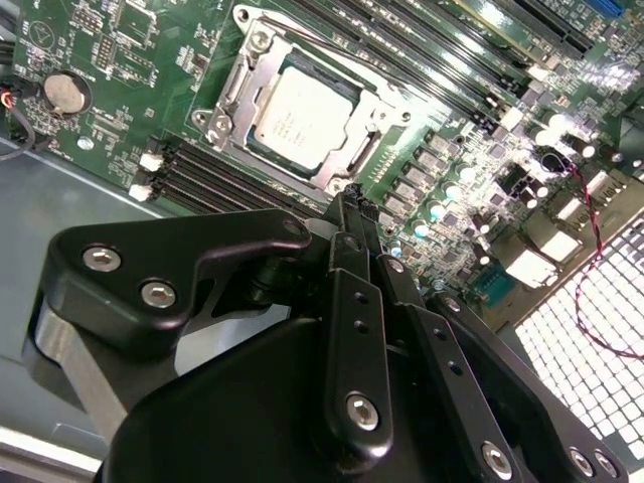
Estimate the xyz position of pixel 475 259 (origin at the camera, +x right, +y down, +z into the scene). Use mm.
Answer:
(98, 12, 251)

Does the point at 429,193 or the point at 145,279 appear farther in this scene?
the point at 429,193

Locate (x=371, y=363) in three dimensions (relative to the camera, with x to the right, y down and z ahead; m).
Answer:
(0.010, 0.023, 0.074)

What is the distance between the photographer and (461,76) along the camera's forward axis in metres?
0.195

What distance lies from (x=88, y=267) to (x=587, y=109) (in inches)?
9.22

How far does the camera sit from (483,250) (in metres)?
0.242

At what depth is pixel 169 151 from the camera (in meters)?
0.213

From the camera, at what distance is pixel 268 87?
0.198 meters

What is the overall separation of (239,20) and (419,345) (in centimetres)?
17.3

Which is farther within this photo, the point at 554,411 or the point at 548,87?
the point at 548,87

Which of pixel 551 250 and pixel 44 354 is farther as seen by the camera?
pixel 551 250

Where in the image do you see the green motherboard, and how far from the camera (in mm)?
(122, 60), 201 mm

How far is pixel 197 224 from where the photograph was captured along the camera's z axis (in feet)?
0.302

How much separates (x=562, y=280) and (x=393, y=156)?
11.3 centimetres

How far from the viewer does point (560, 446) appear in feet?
0.256

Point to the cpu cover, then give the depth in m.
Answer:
(347,166), 0.220 m

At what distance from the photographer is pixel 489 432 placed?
7.0cm

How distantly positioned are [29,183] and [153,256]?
0.177 m

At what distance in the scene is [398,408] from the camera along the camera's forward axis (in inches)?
3.01
